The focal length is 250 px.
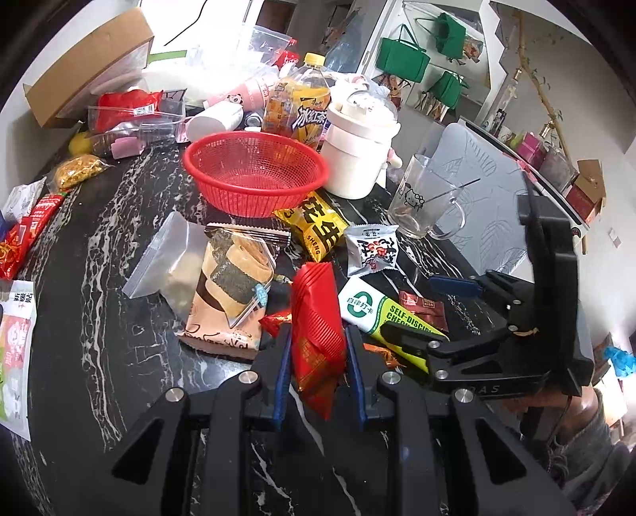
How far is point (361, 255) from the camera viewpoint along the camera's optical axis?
24.5cm

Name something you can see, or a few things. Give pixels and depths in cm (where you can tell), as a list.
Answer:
- red mesh basket [254,174]
- red crinkled snack packet [316,337]: 8.9 cm

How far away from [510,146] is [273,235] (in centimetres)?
178.3

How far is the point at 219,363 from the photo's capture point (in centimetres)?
15.9

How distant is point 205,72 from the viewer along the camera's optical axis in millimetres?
372

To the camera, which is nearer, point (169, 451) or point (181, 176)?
point (169, 451)

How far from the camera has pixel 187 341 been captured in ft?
0.50

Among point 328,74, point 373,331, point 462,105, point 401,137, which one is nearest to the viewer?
point 373,331

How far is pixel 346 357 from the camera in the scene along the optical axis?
97 millimetres

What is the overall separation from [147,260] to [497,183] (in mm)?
771

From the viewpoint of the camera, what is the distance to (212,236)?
17.2cm

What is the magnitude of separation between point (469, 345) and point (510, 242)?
56.1 centimetres

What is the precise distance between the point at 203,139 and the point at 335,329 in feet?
0.99

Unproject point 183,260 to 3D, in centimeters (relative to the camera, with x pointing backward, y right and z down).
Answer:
(-16.6, -10.2, -0.6)

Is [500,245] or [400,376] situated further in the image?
[500,245]

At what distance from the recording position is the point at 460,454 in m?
0.04

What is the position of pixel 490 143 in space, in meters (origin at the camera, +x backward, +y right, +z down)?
(-1.165, 1.159, -0.842)

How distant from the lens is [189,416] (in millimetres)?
61
